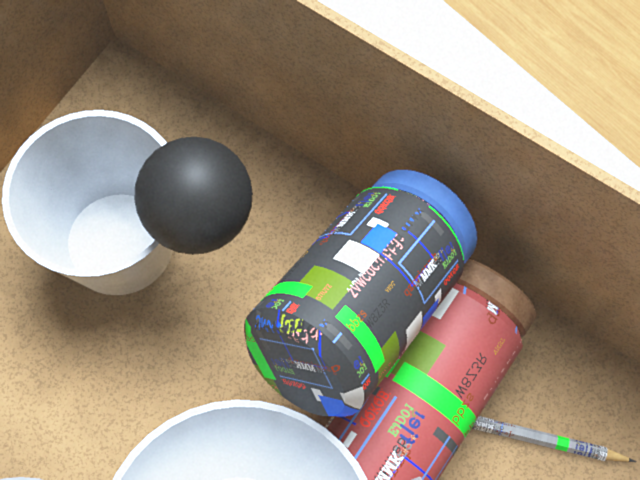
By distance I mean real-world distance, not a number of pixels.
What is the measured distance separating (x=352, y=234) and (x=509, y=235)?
107mm

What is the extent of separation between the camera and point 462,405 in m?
0.514

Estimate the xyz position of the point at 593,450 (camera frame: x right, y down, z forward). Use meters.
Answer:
(0.149, 0.114, 0.562)

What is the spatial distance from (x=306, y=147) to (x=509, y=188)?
0.155 metres

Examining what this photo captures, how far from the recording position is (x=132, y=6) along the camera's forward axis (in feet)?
1.937

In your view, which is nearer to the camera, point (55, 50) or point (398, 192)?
point (398, 192)

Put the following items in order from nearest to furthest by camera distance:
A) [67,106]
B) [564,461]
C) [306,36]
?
1. [306,36]
2. [564,461]
3. [67,106]

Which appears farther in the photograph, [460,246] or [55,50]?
[55,50]

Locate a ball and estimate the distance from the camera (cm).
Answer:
[193,195], 47.1 cm

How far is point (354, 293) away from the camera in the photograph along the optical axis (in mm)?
456

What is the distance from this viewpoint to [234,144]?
0.626 metres

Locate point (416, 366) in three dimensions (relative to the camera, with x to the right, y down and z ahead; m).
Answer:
(0.048, 0.063, 0.513)

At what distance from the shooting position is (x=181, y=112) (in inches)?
24.89

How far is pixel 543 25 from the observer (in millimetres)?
1377

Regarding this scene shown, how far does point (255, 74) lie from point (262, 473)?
214 millimetres

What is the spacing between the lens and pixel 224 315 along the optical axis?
591 mm

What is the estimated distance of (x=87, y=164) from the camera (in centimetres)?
57.7

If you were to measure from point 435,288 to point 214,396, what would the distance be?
0.159 metres
